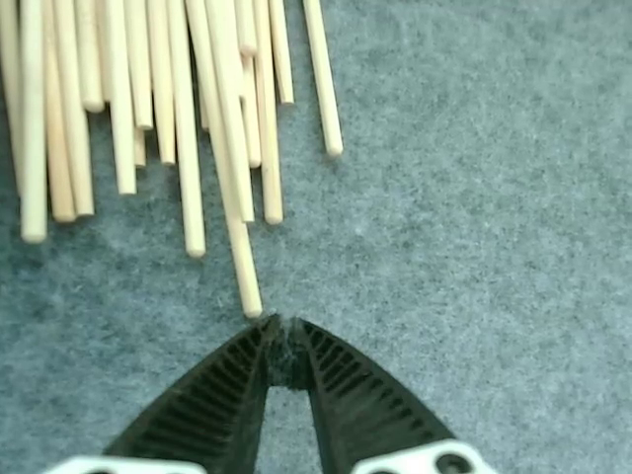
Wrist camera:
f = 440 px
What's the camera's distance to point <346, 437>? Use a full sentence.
The distance from the camera to point <346, 437> is 0.083 m.
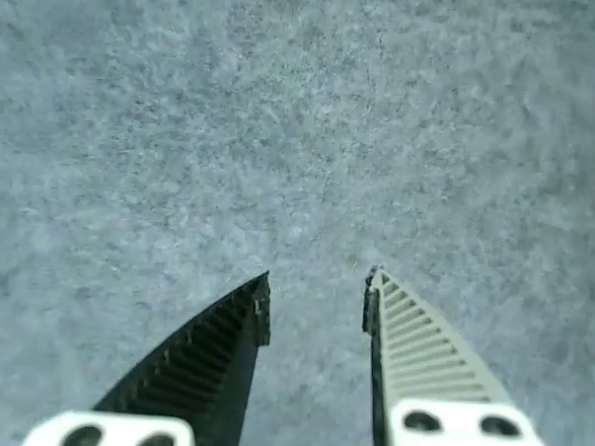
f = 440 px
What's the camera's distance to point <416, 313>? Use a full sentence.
The distance from the camera to point <416, 313> is 0.109 m.
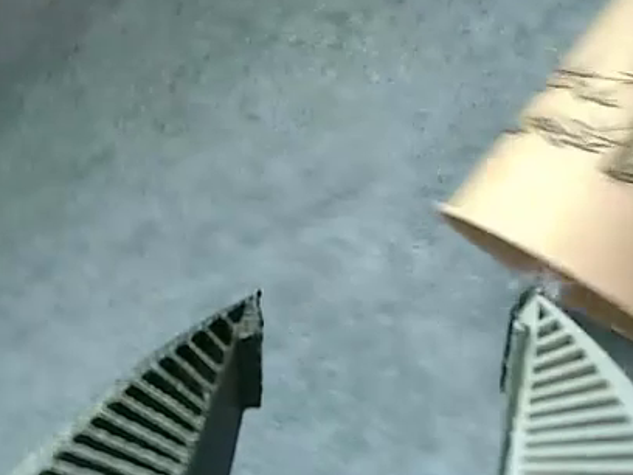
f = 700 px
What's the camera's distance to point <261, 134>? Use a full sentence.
The distance from the camera to point <261, 134> is 0.304 m.
